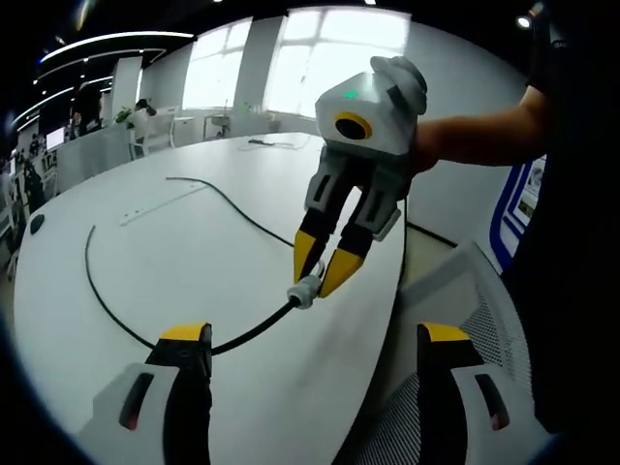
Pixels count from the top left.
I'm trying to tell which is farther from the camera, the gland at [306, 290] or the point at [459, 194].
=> the point at [459, 194]
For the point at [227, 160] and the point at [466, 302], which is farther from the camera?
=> the point at [227, 160]
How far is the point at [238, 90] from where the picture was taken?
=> approximately 261.8 cm
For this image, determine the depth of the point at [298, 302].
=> approximately 16.0 cm
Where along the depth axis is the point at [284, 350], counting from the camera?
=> approximately 22.9 cm
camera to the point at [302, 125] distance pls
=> approximately 250.3 cm
